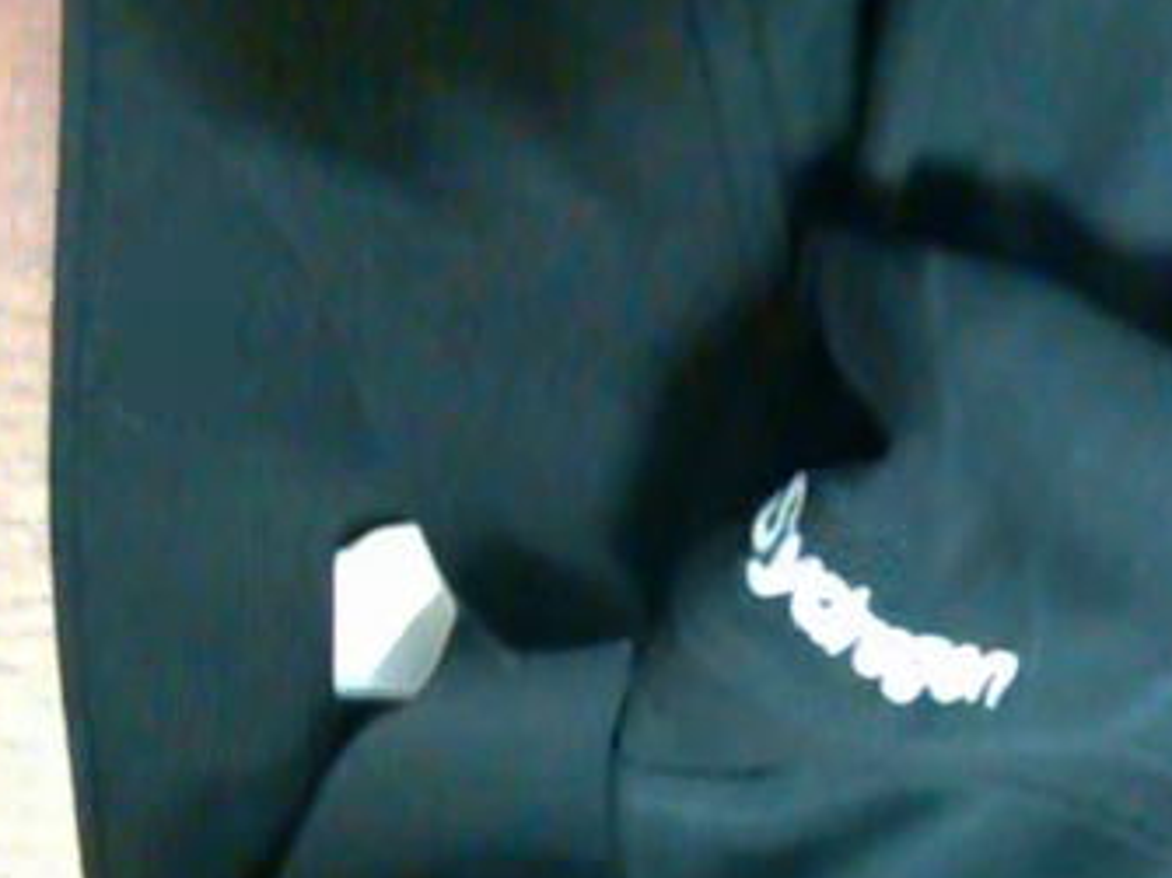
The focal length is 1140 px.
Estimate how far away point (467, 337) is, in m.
0.15
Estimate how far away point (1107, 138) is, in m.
0.15
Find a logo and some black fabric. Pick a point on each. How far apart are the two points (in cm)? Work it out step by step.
Logo: at (918, 666), depth ≈ 14.4 cm
Black fabric: at (554, 257), depth ≈ 15.1 cm
Gap across the image ≈ 7.2 cm
Depth gap = 15.1 − 14.4 = 0.7 cm
Straight-line distance = √(gap across the image² + depth gap²) = √(7.2² + 0.7²) = 7.2 cm
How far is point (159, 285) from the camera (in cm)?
14.9
